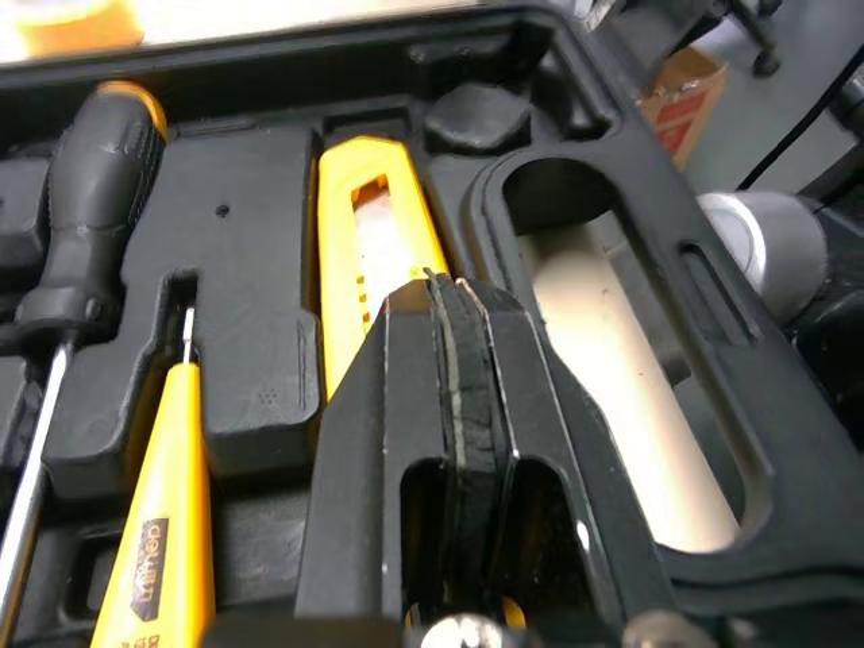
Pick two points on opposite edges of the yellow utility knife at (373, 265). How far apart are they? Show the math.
Actual size ≈ 2.8 cm
Edge pixels: (320, 268), (445, 263)
Apparent size = √((445 - 320)² + (268 - 263)²) = 125 px
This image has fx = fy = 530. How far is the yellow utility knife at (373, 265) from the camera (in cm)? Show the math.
Distance = focal length × actual size / apparent size = 530 × 2.8 / 125 = 11.9 cm
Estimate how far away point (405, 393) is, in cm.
6.2
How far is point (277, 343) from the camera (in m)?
0.102
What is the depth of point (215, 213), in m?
0.123
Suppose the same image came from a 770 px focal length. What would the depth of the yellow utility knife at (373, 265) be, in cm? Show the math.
Distance = focal length × actual size / apparent size = 770 × 2.8 / 125 = 17.2 cm
